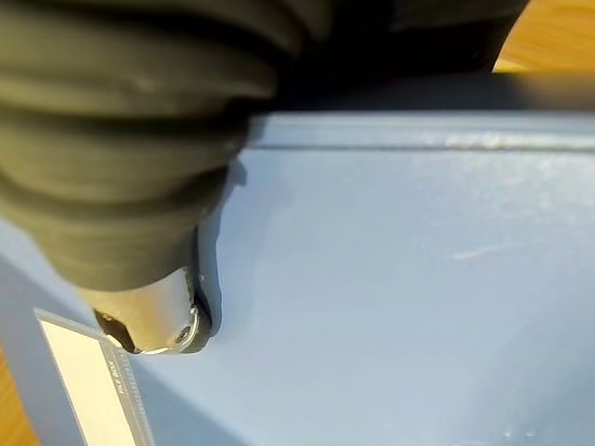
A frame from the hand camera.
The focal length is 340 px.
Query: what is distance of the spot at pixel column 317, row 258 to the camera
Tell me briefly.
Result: About 7.4 centimetres from the camera.
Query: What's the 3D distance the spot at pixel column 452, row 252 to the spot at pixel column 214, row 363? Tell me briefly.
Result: Just about 7.6 centimetres.
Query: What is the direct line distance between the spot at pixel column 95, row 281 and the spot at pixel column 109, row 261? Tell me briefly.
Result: About 0.6 centimetres apart.
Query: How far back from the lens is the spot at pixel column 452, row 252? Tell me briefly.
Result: Close to 6.3 centimetres.
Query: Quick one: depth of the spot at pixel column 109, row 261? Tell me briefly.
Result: Around 6.6 centimetres.
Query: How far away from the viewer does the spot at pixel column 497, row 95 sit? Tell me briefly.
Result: Roughly 6.3 centimetres.
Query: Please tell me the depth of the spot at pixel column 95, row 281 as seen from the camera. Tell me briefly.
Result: About 6.8 centimetres.
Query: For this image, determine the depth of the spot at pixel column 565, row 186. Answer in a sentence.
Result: I'd say 5.4 centimetres.
